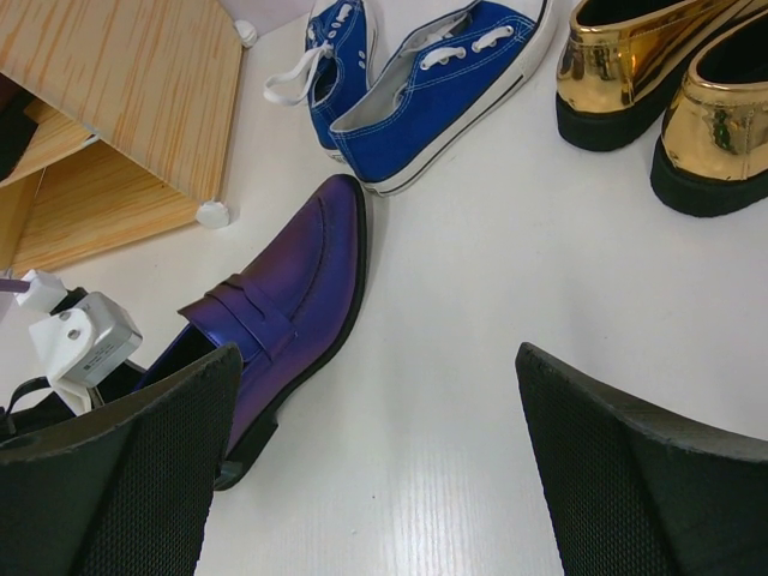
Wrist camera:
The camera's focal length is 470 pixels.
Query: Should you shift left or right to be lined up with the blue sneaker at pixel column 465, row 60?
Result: right
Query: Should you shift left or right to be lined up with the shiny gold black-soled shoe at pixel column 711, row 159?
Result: right
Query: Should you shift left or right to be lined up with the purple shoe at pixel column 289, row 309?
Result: left
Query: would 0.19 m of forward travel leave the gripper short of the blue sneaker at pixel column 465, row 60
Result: yes
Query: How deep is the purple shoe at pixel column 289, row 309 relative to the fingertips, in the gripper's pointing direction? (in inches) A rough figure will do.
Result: 6
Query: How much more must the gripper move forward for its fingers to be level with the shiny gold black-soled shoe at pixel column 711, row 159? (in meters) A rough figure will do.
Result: 0.16
